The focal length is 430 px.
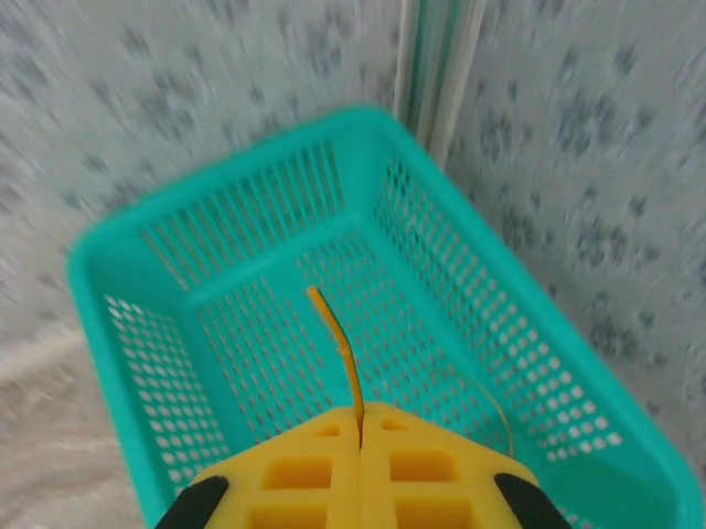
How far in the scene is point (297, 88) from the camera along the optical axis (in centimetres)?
31.5

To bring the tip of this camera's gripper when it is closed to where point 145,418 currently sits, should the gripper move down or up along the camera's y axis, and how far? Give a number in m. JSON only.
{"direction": "down", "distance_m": 0.056}

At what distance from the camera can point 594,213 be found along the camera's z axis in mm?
291

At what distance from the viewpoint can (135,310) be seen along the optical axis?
1.044ft

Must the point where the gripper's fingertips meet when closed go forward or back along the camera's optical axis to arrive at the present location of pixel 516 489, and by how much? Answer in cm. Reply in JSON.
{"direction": "back", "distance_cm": 3.4}

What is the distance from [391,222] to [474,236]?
107 millimetres

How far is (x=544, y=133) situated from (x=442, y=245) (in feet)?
0.343

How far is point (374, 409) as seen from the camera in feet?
0.289

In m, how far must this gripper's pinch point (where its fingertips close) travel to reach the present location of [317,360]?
0.272

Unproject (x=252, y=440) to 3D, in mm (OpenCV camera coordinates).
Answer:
(-80, 137, 335)

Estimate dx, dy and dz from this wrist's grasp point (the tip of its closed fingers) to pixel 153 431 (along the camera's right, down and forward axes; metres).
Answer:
(-0.120, 0.064, 0.161)

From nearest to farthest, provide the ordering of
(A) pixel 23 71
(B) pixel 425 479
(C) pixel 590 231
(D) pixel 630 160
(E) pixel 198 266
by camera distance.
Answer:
1. (B) pixel 425 479
2. (A) pixel 23 71
3. (D) pixel 630 160
4. (C) pixel 590 231
5. (E) pixel 198 266

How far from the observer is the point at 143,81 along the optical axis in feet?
0.823

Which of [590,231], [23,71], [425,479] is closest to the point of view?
[425,479]

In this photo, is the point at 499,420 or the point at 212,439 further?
the point at 499,420

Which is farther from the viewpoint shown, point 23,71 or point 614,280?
point 614,280

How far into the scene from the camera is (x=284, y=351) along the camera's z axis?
14.31 inches

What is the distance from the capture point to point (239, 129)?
1.042 ft

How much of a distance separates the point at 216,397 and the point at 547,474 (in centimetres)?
25.8

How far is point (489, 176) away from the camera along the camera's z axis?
378 millimetres

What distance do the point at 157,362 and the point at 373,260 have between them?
199mm

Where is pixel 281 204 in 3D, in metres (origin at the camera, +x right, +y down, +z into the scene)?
(-0.062, -0.052, 0.367)

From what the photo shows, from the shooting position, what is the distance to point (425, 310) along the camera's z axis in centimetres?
37.5

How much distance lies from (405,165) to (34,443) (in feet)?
1.204

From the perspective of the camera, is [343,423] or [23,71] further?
[23,71]

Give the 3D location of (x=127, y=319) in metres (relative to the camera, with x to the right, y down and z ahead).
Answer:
(-0.160, 0.038, 0.302)

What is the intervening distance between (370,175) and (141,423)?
9.95 inches
